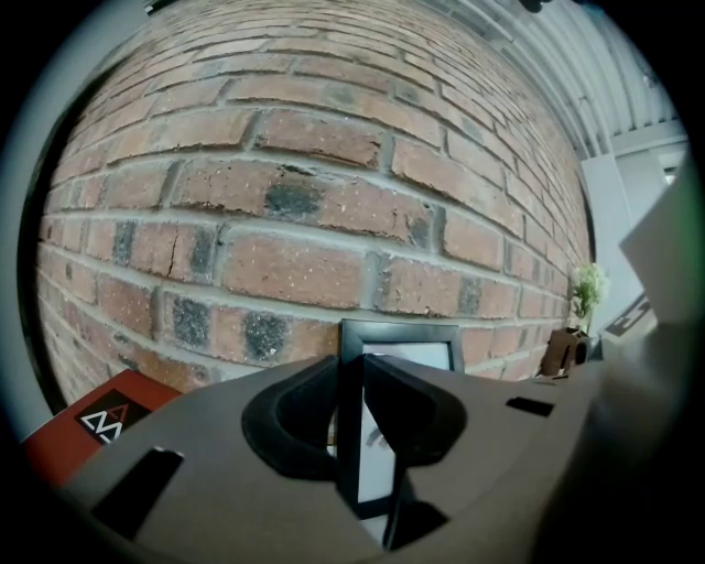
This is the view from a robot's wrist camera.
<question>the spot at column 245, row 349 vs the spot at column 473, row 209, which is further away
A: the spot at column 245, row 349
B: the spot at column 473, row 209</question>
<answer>B</answer>
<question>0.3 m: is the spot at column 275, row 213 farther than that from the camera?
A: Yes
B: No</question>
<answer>B</answer>
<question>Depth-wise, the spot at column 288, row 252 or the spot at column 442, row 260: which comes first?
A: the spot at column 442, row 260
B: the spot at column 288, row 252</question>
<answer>B</answer>
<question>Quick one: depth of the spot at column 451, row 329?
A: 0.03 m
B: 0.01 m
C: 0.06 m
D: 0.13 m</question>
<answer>D</answer>
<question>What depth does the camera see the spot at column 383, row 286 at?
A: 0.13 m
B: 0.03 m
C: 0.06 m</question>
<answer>A</answer>
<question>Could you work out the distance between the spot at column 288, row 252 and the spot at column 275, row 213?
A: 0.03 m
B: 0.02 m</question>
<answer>A</answer>
